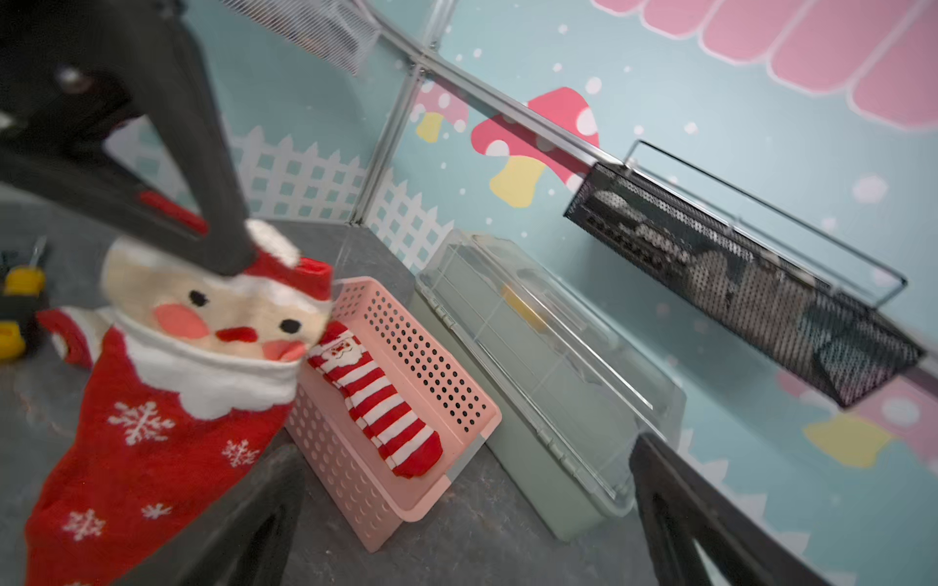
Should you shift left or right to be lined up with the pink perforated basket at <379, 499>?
left
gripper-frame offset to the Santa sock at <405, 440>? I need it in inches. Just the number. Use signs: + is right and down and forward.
-2.9, 10.6, 9.1
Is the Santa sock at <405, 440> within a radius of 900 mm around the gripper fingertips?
Yes
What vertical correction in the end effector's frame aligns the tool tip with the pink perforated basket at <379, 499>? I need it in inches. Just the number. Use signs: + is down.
8.3
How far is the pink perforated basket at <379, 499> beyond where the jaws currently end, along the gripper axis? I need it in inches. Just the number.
4.8
